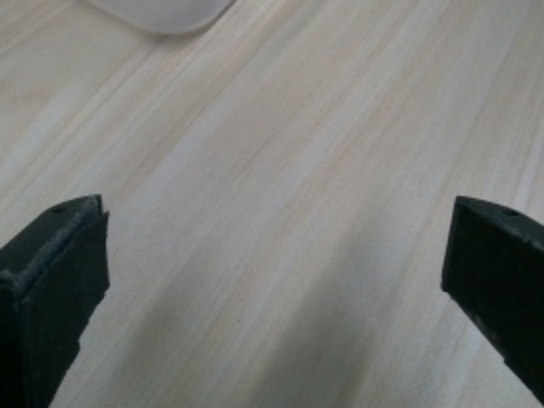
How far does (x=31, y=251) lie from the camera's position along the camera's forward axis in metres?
0.07

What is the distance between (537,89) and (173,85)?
0.14 meters

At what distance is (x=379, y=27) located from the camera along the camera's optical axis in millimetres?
177

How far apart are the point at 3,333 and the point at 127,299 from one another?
0.203ft

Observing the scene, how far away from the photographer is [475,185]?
15.0 cm

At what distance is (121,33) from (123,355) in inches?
4.67

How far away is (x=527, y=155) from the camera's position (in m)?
0.16

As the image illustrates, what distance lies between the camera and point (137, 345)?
4.60 inches

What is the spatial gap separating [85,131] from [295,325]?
3.68 inches

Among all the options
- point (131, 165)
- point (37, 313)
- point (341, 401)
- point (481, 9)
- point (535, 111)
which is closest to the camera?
point (37, 313)

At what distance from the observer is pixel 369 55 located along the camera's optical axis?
6.71 inches

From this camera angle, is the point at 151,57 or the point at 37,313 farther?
the point at 151,57

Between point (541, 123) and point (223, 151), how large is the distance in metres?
0.12

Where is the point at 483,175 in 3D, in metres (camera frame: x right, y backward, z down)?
(0.071, -0.152, -0.010)

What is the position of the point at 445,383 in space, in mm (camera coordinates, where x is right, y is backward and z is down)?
(46, -122, 48)

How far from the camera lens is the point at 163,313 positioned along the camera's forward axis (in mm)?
121

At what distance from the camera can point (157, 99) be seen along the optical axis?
0.15 m

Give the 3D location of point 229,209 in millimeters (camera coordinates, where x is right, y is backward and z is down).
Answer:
(-14, -137, 2)

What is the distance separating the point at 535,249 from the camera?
71mm

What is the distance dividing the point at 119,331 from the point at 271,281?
0.148 ft

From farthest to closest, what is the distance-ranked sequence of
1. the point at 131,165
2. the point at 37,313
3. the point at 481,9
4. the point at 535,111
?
the point at 481,9 > the point at 535,111 > the point at 131,165 > the point at 37,313

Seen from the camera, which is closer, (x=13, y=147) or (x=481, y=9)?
(x=13, y=147)

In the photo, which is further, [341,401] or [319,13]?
[319,13]
